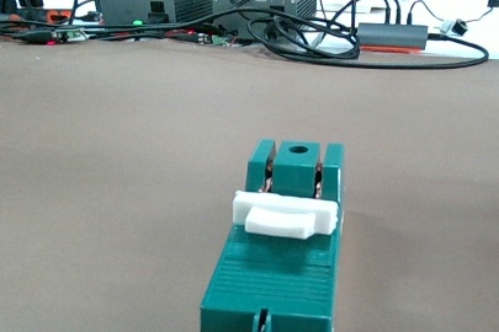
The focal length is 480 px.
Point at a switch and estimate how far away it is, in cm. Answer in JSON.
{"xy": [274, 266], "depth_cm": 17.3}
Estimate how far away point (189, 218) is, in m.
0.26
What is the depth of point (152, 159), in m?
0.32
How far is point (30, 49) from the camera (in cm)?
61.6
